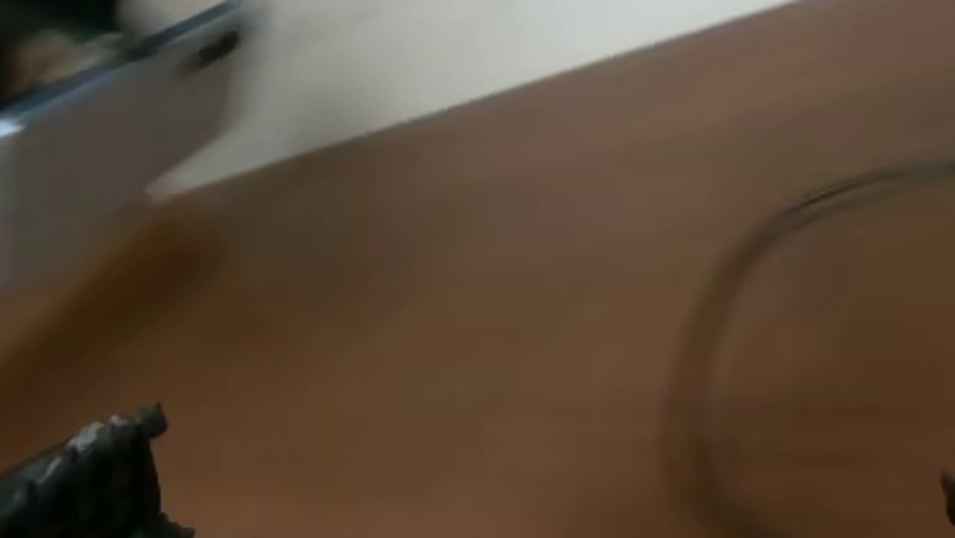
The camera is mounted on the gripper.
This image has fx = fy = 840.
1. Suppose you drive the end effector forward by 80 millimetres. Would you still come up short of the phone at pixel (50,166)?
yep
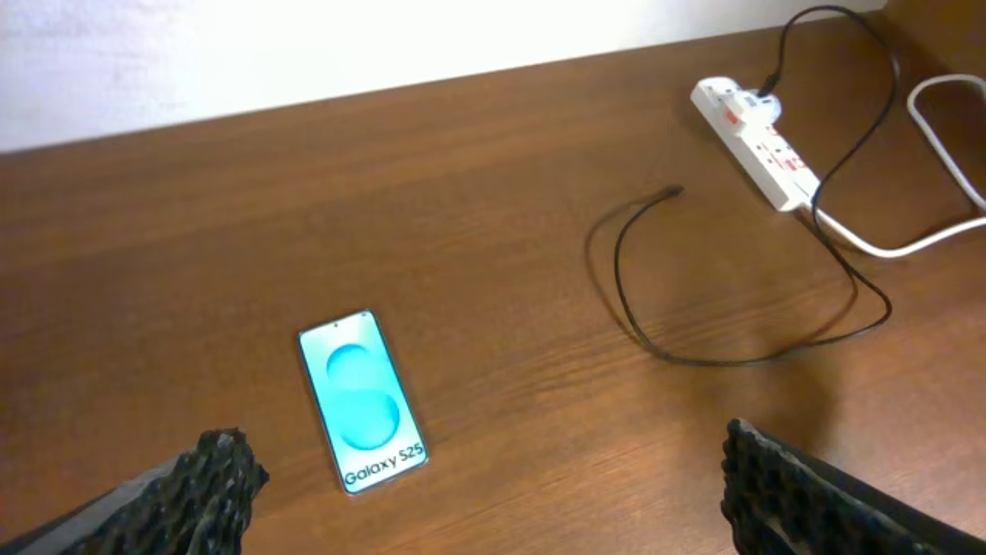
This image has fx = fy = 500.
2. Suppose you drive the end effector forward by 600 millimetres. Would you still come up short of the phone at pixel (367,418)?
nope
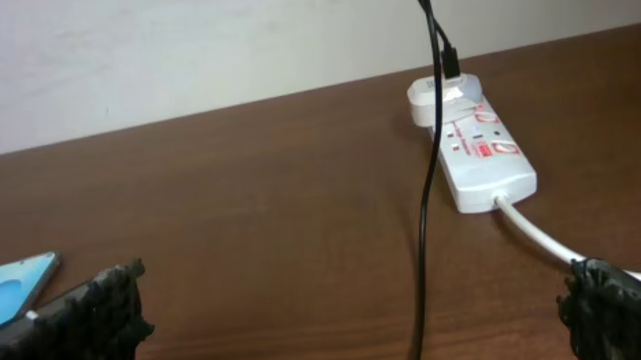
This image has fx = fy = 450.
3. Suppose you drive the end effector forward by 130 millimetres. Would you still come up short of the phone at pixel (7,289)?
yep
